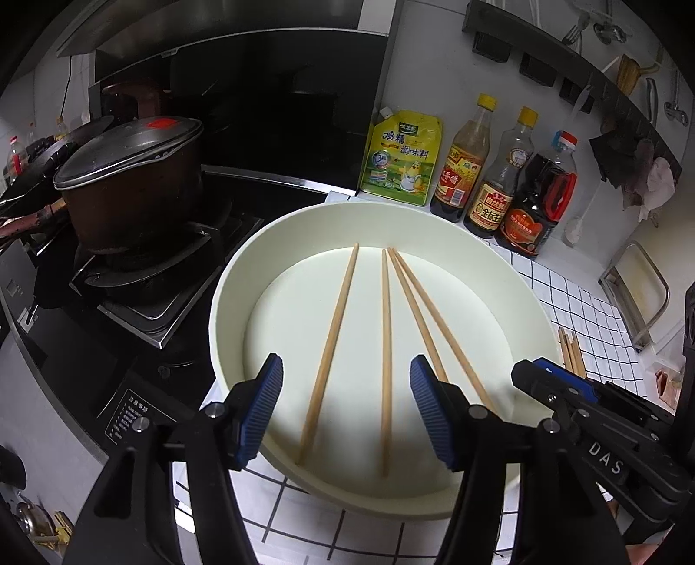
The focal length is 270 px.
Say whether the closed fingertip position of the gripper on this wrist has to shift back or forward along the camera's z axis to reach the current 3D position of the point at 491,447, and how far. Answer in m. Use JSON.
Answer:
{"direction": "back", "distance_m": 0.074}

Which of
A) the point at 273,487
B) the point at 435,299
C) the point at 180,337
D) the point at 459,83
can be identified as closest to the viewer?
the point at 273,487

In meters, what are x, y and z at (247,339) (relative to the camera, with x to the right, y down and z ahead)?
(-0.081, 0.039, 0.204)

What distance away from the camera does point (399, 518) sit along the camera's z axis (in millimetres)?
88

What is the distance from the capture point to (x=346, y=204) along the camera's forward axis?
0.267m

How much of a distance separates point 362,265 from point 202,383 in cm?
20.0

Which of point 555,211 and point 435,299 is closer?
point 435,299

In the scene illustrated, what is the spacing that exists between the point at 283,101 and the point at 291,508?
1.713ft

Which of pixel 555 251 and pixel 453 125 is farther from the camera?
pixel 555 251

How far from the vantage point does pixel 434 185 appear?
471 millimetres

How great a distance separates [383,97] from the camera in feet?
1.255

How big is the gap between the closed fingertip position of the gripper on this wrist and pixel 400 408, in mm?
87

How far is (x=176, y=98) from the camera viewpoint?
0.360 metres

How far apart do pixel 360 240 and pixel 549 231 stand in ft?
1.144

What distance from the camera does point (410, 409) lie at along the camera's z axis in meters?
0.187

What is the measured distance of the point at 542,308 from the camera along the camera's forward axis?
0.689ft

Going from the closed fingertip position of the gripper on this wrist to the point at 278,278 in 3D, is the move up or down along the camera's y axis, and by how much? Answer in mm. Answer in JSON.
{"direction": "up", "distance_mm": 48}

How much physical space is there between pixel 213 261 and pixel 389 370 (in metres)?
0.214

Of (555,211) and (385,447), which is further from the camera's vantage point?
(555,211)

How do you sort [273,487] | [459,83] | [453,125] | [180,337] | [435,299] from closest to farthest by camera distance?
1. [273,487]
2. [180,337]
3. [435,299]
4. [459,83]
5. [453,125]

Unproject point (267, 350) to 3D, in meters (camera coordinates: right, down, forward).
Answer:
(-0.063, 0.046, 0.202)

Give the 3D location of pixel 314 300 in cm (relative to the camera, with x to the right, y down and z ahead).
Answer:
(-3.0, 0.8, 24.3)

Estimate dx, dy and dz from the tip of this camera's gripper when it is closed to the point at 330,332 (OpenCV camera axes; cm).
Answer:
(-1.4, -0.1, 9.0)

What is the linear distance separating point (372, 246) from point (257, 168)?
310 millimetres

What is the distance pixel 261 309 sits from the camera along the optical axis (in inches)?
8.93

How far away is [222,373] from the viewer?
0.126 metres

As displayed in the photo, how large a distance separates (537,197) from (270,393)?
481 mm
